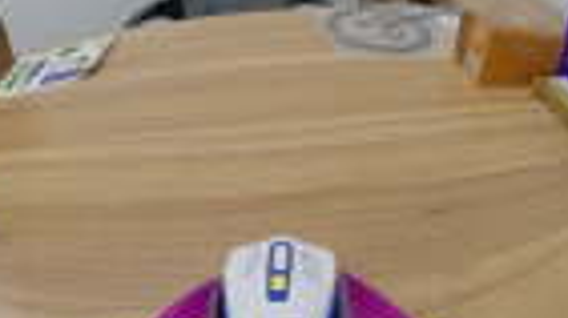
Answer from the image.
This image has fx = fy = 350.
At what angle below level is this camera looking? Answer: 43 degrees
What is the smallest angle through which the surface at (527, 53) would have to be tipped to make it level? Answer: 83 degrees
